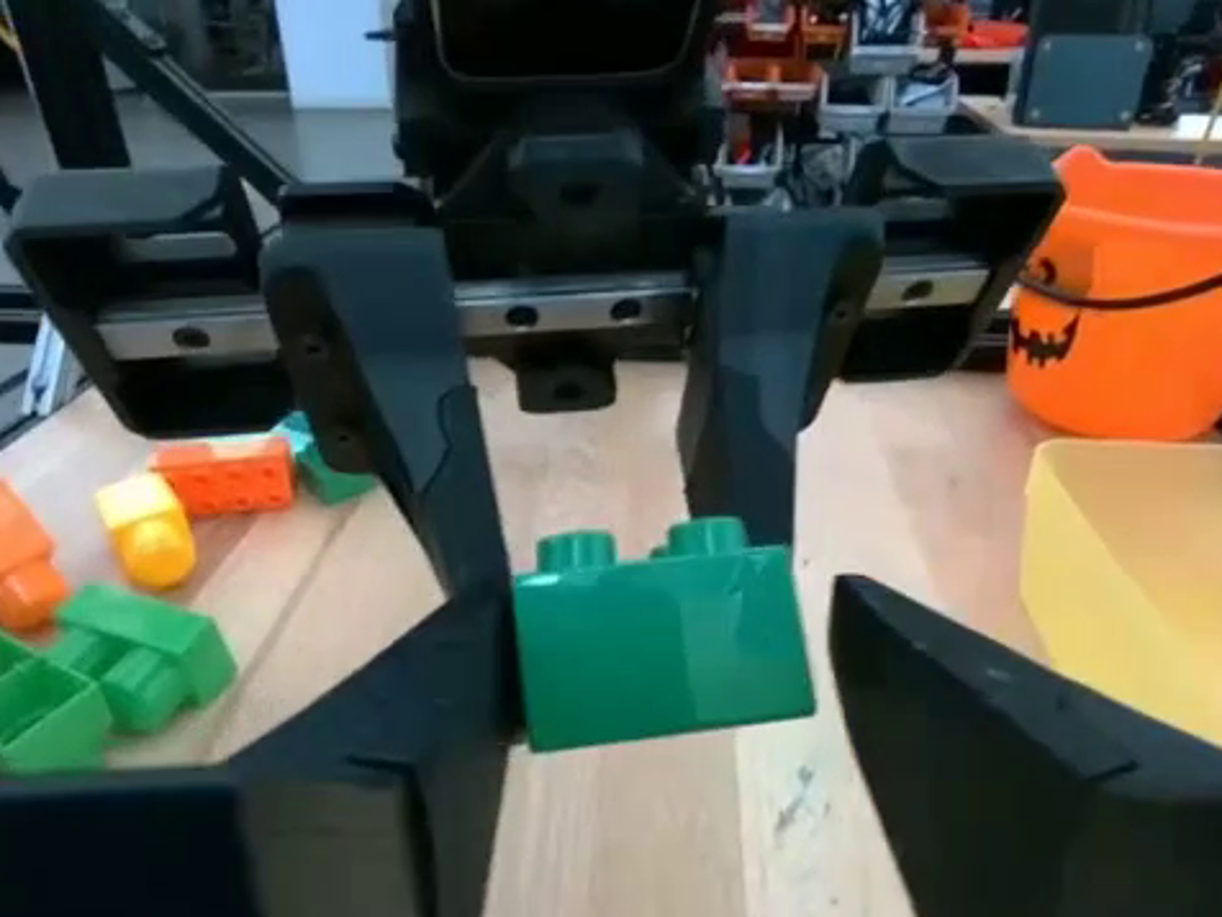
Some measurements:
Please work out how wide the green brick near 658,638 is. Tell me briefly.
2.0 centimeters or so.
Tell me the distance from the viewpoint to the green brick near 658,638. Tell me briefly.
Estimated at 9.5 centimeters.
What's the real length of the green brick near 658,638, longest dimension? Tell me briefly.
3.2 centimeters end to end.
